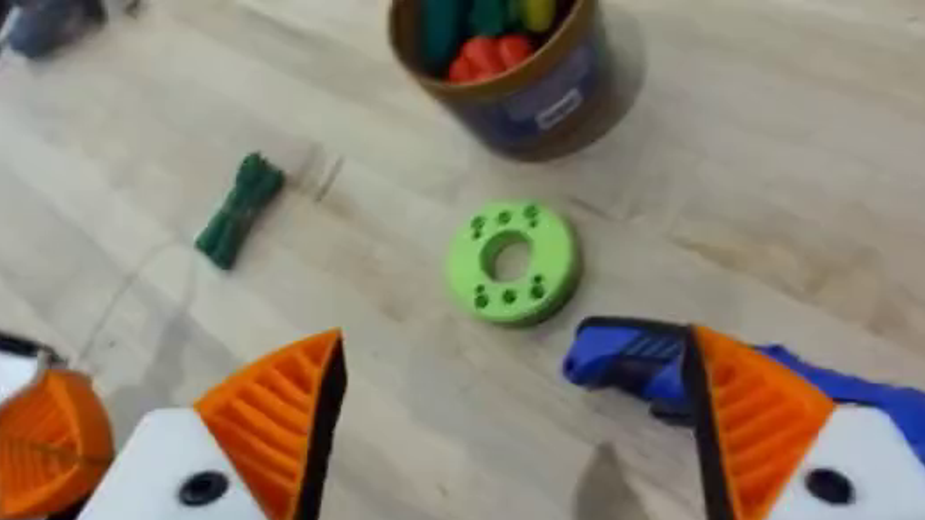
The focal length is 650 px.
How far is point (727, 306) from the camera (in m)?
0.38
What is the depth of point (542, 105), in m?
0.41
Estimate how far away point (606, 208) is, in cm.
43.3
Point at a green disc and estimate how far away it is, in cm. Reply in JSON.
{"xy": [517, 302], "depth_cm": 41.2}
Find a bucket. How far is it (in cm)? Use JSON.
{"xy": [529, 109], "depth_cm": 40.7}
